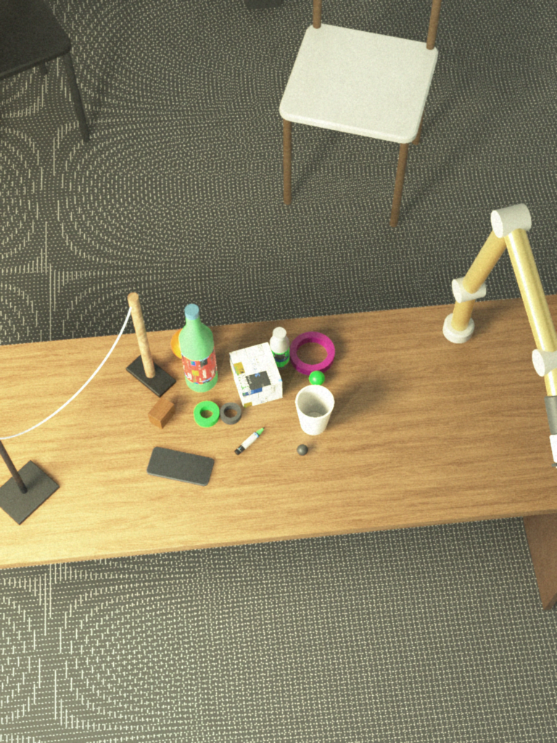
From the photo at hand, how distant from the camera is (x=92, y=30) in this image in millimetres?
4211

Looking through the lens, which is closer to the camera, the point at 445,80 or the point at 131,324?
the point at 131,324

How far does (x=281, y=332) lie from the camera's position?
97.01 inches

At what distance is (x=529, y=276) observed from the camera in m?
2.10

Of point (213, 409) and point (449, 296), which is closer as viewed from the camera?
point (213, 409)

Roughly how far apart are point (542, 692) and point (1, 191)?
8.004ft

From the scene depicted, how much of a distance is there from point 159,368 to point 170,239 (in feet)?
4.10

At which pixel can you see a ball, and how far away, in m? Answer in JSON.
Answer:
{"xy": [317, 378], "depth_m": 2.520}

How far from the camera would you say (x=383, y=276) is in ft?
11.94

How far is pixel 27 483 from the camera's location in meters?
2.42

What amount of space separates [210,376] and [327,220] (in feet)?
4.61

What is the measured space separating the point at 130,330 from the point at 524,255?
174.0cm

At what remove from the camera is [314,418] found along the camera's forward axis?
93.99 inches

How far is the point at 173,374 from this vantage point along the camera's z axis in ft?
8.42

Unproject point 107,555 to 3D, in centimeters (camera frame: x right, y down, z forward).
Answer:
(-37.3, 40.1, 236.2)

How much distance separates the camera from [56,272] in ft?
12.00

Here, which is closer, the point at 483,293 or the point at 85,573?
the point at 483,293

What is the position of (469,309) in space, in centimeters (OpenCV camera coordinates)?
(44.1, -14.3, 249.7)
